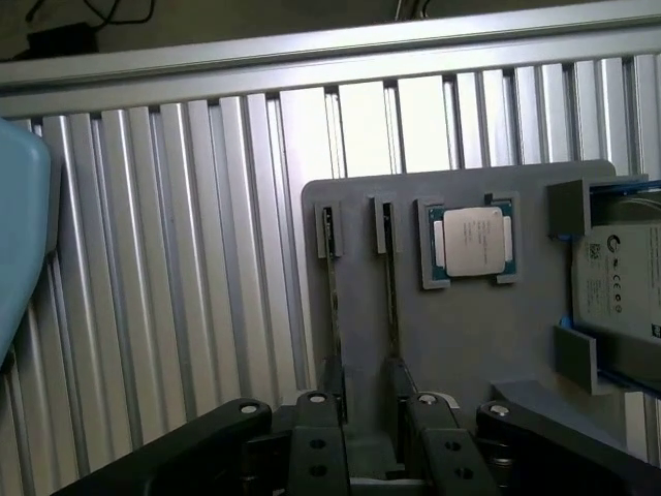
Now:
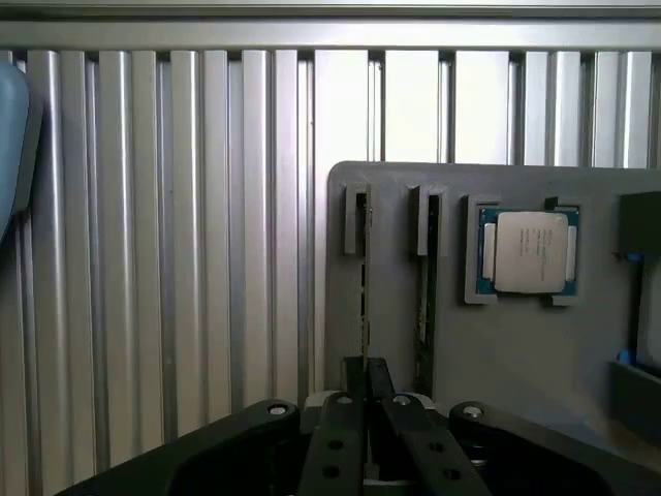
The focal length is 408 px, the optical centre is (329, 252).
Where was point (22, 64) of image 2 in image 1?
[38, 128]
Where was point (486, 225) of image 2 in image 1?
[435, 223]
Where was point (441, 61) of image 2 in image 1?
[387, 88]
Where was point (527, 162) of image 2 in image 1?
[467, 165]
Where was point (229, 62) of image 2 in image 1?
[210, 108]
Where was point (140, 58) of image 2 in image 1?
[136, 113]
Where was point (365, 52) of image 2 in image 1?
[321, 88]
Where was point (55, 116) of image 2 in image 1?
[70, 168]
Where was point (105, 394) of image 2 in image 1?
[134, 394]
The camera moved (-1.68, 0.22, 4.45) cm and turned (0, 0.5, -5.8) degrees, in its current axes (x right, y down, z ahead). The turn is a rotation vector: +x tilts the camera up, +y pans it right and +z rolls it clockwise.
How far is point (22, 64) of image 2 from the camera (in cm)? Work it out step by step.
In image 1: (38, 128)
Lens distortion: small
With the camera's turn undone = (38, 128) rotated by (0, -0.5, 5.8) degrees = (47, 98)
Shift in y = 98 - 64 = 34 px
Pixels from centre = 98 - 252 = -154 px
Depth = (focal length * move down - pixels from centre * move ahead) / shift = (408 * 0.22 - (-154) * 4.45) / 34 = (89.76 - (-685.3)) / 34 = 775.06 / 34 = 22.8 cm
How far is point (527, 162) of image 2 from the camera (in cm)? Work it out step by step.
In image 1: (467, 165)
Lens distortion: small
With the camera's turn undone = (467, 165) rotated by (0, -0.5, 5.8) degrees = (471, 179)
Shift in x = 471 - 527 = -56 px
Pixels from centre = 471 - 329 = 142 px
Depth = (focal length * move right - pixels from centre * move ahead) / shift = (408 * (-1.68) - 142 * 4.45) / (-56) = (-685.44 - 631.9) / (-56) = -1317.34 / (-56) = 23.5 cm
